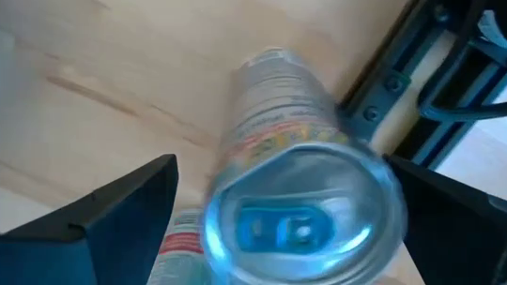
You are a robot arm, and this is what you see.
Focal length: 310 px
- If the soda can at (179, 269) were in the middle of the frame, which direction, right or left, would the camera turn to put the silver can at (303, 227) there instead? Return JSON.
- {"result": "right"}
- To switch this shot from landscape to portrait, suppose you rotate it a quarter turn to the left, counterclockwise. Would the silver can at (303, 227) then sit below or above the soda can at (179, 269)? Return JSON.
- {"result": "above"}
